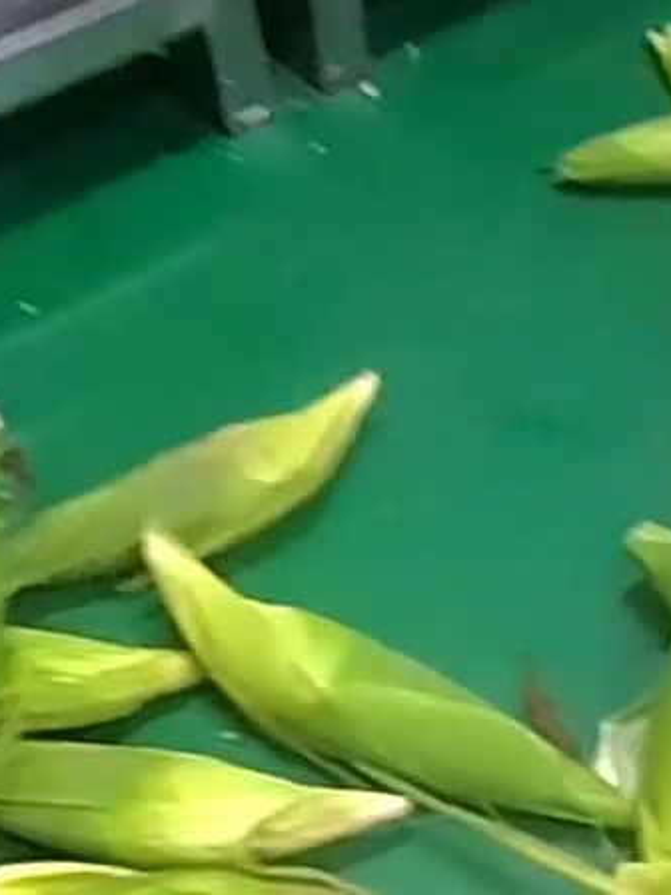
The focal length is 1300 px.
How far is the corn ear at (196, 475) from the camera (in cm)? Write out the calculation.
Edges: (7, 574), (359, 430)
Real size ≈ 25.0 cm
Apparent size = √((359 - 7)² + (574 - 430)²) = 380 px
Depth = focal length × real size / apparent size = 1300 × 25.0 / 380 = 85.5 cm
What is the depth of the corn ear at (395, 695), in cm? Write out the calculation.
Edges: (155, 585), (629, 826)
Real size ≈ 30.4 cm
Apparent size = √((629 - 155)² + (826 - 585)²) = 532 px
Depth = focal length × real size / apparent size = 1300 × 30.4 / 532 = 74.3 cm
